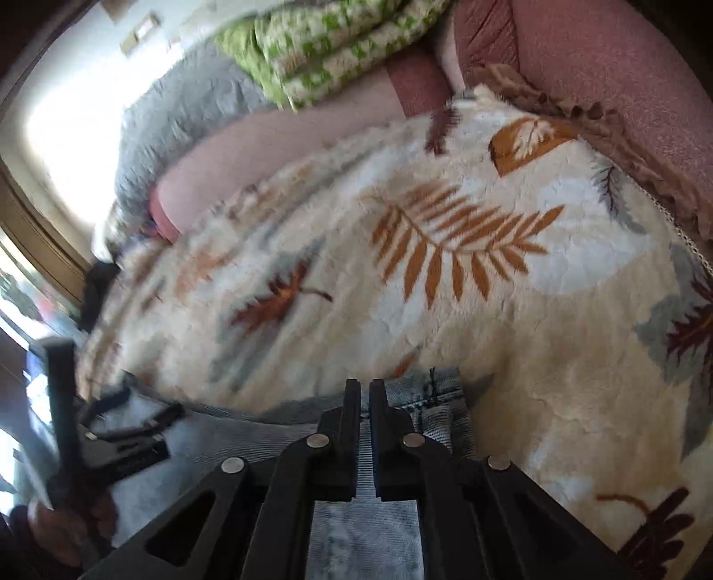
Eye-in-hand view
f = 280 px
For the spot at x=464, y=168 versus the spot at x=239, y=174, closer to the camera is the spot at x=464, y=168.
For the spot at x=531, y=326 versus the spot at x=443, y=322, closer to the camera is the spot at x=531, y=326.
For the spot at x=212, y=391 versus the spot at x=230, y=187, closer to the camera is the spot at x=212, y=391.
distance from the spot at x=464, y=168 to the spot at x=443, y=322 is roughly 18.3 centimetres
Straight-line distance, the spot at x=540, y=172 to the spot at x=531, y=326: 17.0 centimetres.
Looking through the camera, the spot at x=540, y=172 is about 19.3 centimetres away.
